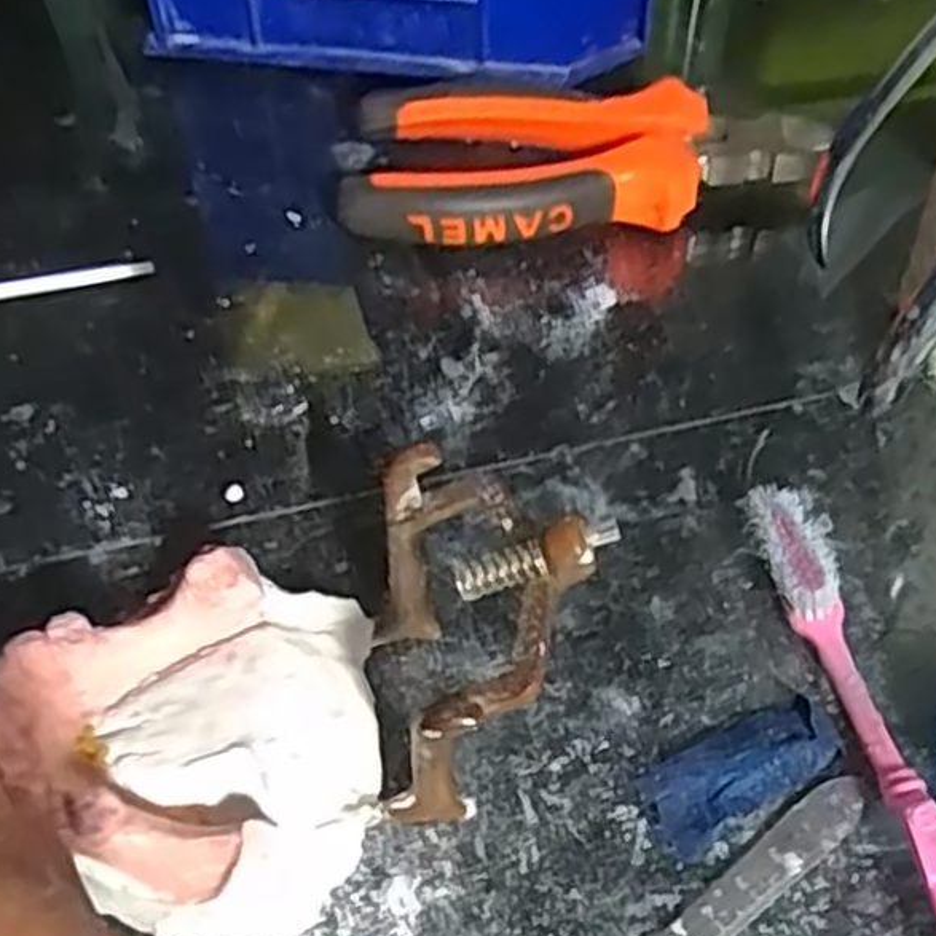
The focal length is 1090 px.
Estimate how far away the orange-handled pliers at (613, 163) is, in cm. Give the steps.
Opposite edges: (342, 172), (826, 154)
Actual size parallel to the image plane: about 15.2 cm
Size in pixels = sqrt((826 - 342)^2 + (172 - 154)^2) = 484 px
Depth = focal length * actual size / size in pixels = 1090 * 15.2 / 484 = 34.2 cm
